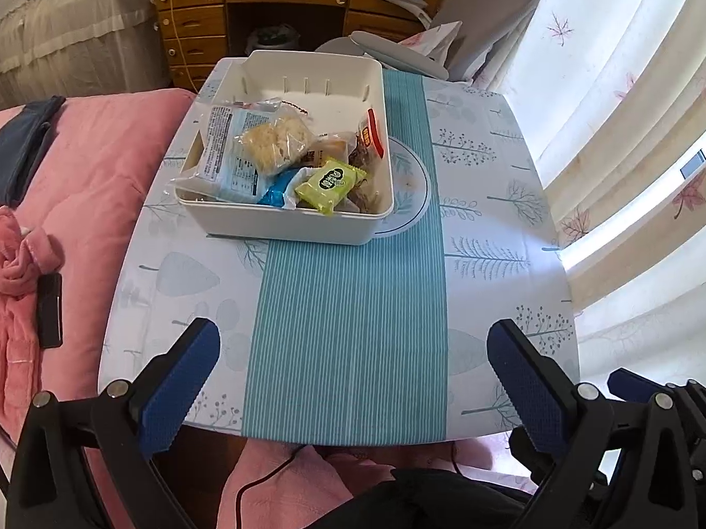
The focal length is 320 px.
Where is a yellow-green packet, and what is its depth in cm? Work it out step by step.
Location: (329, 186)
Endpoints: (312, 170), (344, 200)
Apparent size = sqrt((344 - 312)**2 + (200 - 170)**2) = 44 px
Physical size ~ 5.0 cm
Distance = focal length * physical size / apparent size = 320 * 5.0 / 44 = 36.4 cm
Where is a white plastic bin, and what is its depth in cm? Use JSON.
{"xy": [295, 224], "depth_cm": 37.4}
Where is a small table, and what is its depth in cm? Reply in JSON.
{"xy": [352, 321], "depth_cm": 37.1}
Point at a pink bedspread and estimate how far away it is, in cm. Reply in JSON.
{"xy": [92, 169], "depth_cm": 56.8}
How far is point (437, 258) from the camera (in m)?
0.428
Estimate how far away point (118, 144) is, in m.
0.600
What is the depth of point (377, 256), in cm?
41.6
